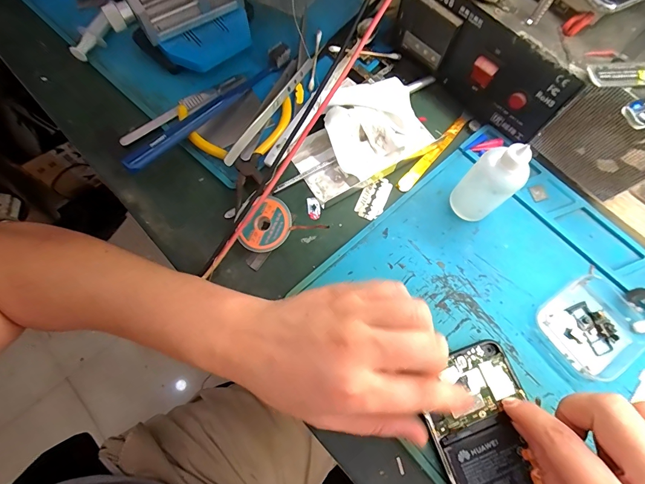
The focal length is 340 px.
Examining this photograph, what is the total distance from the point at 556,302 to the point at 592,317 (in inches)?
1.06

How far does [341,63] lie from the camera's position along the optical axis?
327mm

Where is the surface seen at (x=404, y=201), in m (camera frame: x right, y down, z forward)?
(0.071, -0.035, 0.298)

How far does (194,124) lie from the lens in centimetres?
30.0

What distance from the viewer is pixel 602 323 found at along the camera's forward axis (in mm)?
260

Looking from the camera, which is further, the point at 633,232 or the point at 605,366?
the point at 633,232

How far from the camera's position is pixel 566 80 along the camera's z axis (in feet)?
0.802

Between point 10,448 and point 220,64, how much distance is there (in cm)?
113.6

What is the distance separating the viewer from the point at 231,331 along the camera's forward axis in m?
0.222

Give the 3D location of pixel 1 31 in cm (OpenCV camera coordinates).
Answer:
(-36.3, -23.8, 38.9)

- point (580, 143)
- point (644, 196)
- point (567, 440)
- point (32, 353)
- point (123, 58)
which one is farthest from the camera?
point (32, 353)

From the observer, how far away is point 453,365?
24.7 centimetres

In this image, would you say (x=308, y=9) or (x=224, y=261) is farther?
(x=308, y=9)

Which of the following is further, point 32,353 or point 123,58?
point 32,353

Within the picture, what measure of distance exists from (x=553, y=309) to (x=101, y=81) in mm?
461

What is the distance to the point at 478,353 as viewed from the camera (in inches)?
9.87

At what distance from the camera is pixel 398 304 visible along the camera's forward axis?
0.201 meters

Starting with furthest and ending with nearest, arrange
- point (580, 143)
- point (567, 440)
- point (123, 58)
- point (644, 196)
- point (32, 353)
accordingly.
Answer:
point (32, 353)
point (123, 58)
point (644, 196)
point (580, 143)
point (567, 440)

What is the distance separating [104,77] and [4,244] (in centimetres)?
19.0

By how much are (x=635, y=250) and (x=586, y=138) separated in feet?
0.335

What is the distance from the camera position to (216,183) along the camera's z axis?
30.4 centimetres

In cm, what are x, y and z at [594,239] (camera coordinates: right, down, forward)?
(22.8, -0.2, 28.9)

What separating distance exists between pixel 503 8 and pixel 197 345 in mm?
321
